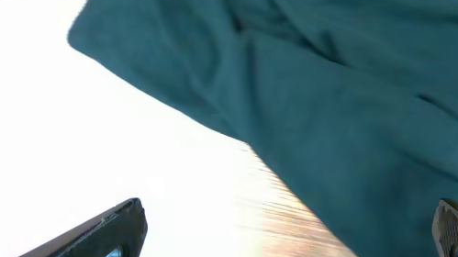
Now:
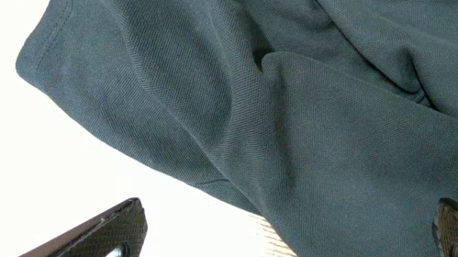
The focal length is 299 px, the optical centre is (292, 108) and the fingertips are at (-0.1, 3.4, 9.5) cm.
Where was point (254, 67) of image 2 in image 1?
[236, 38]
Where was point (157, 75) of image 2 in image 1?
[174, 40]
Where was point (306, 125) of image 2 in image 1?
[270, 76]
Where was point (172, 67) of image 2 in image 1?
[183, 36]
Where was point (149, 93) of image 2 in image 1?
[166, 53]
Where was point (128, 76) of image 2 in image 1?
[151, 41]
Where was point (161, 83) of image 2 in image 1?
[177, 44]
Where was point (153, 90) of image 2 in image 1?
[171, 49]
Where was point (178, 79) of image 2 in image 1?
[187, 43]
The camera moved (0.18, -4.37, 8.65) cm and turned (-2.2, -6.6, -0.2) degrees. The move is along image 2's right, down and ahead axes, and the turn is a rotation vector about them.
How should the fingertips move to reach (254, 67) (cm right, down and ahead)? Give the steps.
Match in image 1: (236, 38)
Lens distortion: small
Corrected for the turn = (236, 38) rotated by (2.2, 6.6, 0.2) degrees = (271, 27)
Shift in y = 27 - 67 = -40 px
Pixels from centre = 27 - 108 = -81 px
Depth = (focal length * move down - pixels from centre * move ahead) / shift = (299 * (-4.37) - (-81) * 8.65) / (-40) = (-1306.63 - (-700.65)) / (-40) = -605.98 / (-40) = 15.1 cm
Right of the camera = (x - centre x) * depth / focal length = (254 - 292) * 15.1 / 299 = -1.9 cm
Down from the camera = (y - centre y) * depth / focal length = (67 - 108) * 15.1 / 299 = -2.1 cm
Offset = (right, down, depth) - fingertips = (-1.9, -2.1, 15.1) - (-0.1, 3.4, 9.5) = (-1.8, -5.5, 5.6) cm
Is that point where the fingertips would close? no
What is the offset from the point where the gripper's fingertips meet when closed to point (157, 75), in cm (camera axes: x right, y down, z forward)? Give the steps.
Match in image 1: (174, 40)
Lens distortion: small
Corrected for the turn = (174, 40) rotated by (2.2, 6.6, 0.2) degrees = (212, 30)
Shift in x = 212 - 157 = 55 px
Pixels from centre = 212 - 292 = -80 px
Depth = (focal length * move right - pixels from centre * move ahead) / shift = (299 * 0.18 - (-80) * 8.65) / 55 = (53.82 - (-692)) / 55 = 745.82 / 55 = 13.6 cm
Right of the camera = (x - centre x) * depth / focal length = (157 - 292) * 13.6 / 299 = -6.1 cm
Down from the camera = (y - centre y) * depth / focal length = (75 - 108) * 13.6 / 299 = -1.5 cm
Offset = (right, down, depth) - fingertips = (-6.1, -1.5, 13.6) - (-0.1, 3.4, 9.5) = (-6.0, -4.9, 4.1) cm
Is that point where the fingertips would close? no
